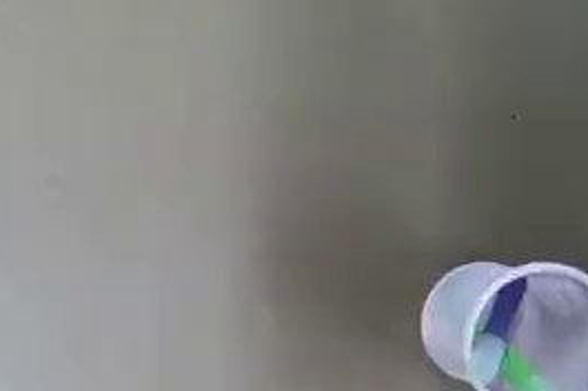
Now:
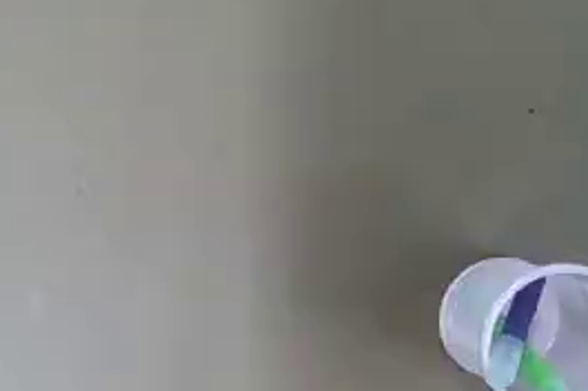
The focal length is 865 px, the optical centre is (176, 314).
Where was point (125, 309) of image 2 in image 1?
[106, 308]
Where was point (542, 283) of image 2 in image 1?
[523, 284]
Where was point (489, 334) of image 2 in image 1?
[470, 335]
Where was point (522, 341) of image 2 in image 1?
[504, 341]
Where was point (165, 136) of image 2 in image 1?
[150, 135]
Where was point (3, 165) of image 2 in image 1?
out of view
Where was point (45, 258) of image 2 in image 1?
[27, 255]
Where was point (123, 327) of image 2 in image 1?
[104, 326]
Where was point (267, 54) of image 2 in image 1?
[252, 55]
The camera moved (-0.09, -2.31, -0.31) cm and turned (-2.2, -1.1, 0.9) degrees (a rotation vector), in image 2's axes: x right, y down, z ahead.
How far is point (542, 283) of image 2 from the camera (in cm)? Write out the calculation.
Same point in image 1: (523, 284)
Lens distortion: small
Without the rotation = (523, 284) rotated by (2.2, 1.1, -0.9) degrees = (542, 245)
Parallax in y = 245 − 283 = -38 px
Pixels from centre = 245 − 314 = -69 px
Depth = (focal length × move down − pixels from centre × move ahead) / parallax = (865 × (-2.31) − (-69) × (-0.31)) / (-38) = (-1998.15 − 21.39) / (-38) = -2019.54 / (-38) = 53.1 cm
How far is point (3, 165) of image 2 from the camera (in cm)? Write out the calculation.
Same point in image 1: out of view, so can't triangulate
Depth by eye ≈ 56.3 cm
